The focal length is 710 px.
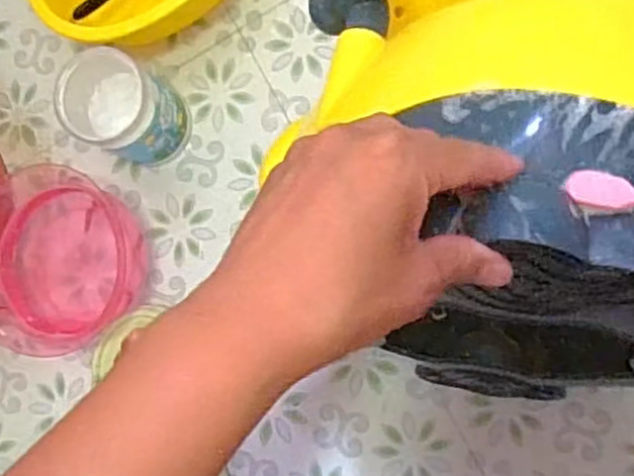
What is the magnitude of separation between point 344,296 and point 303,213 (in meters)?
0.031

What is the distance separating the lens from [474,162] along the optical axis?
27.0 cm

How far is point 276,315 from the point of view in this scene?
230mm

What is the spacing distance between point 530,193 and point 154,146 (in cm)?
46.5

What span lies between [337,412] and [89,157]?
369mm

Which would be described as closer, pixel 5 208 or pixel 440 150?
pixel 440 150

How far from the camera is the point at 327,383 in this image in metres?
0.693

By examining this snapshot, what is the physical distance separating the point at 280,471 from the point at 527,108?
49.3 centimetres

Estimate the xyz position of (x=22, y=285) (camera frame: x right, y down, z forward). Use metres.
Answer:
(-0.298, 0.048, 0.722)

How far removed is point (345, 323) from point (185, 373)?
0.177ft

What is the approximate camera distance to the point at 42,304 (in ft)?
2.387

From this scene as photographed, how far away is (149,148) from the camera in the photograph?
0.678 meters

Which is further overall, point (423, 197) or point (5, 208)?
point (5, 208)

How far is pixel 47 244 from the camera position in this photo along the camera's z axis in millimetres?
736

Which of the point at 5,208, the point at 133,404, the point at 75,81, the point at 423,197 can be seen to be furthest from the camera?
the point at 5,208

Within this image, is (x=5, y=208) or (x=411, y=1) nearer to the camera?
(x=411, y=1)

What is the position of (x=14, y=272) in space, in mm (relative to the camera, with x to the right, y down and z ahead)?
(-307, 35, 723)

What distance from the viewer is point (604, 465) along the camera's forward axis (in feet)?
2.141

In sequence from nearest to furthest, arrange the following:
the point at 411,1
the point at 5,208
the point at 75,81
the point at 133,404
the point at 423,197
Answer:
the point at 133,404 → the point at 423,197 → the point at 411,1 → the point at 75,81 → the point at 5,208

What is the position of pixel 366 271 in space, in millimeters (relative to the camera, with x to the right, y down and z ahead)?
(16, 11, 234)

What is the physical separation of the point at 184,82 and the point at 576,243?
1.786 feet

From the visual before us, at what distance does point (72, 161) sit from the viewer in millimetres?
764

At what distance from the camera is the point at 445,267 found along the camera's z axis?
0.265 m
